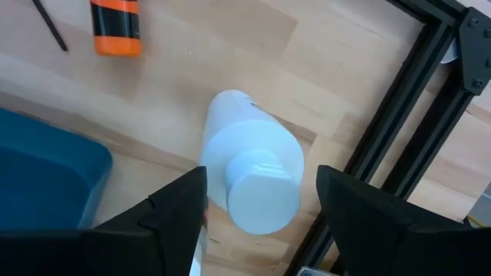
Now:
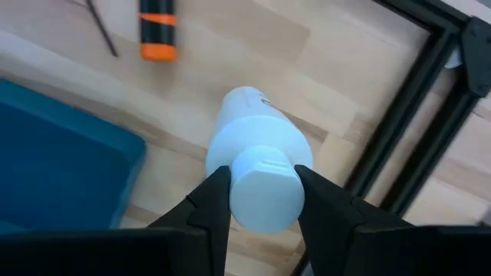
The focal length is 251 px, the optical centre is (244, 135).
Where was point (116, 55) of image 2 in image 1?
[66, 49]
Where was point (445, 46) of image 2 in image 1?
[441, 39]
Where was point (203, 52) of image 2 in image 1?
[174, 46]
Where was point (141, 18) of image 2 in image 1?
[93, 4]
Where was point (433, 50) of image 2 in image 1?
[428, 43]
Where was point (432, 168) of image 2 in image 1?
[424, 169]
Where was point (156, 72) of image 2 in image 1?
[118, 70]
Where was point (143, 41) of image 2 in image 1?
[97, 34]
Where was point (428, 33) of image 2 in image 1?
[422, 24]
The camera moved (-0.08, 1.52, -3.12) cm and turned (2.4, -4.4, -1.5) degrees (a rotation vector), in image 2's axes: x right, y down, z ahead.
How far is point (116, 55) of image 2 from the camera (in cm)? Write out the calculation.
In image 1: (66, 49)
Lens distortion: small
With the camera's turn undone = (66, 49) rotated by (-2.4, 4.4, 1.5) degrees = (98, 60)
Shift in x = 98 - 116 = -18 px
Pixels from centre = 98 - 244 = -146 px
Depth = (focal length * move right - pixels from centre * move ahead) / shift = (251 * (-0.08) - (-146) * (-3.12)) / (-18) = (-20.08 - 455.52) / (-18) = -475.6 / (-18) = 26.4 cm
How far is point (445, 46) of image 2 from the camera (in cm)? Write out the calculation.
In image 1: (441, 39)
Lens distortion: small
With the camera's turn undone = (441, 39) rotated by (-2.4, 4.4, 1.5) degrees = (473, 51)
Shift in x = 473 - 445 = 28 px
Pixels from centre = 473 - 244 = 229 px
Depth = (focal length * move right - pixels from centre * move ahead) / shift = (251 * (-0.08) - 229 * (-3.12)) / 28 = (-20.08 - (-714.48)) / 28 = 694.4 / 28 = 24.8 cm
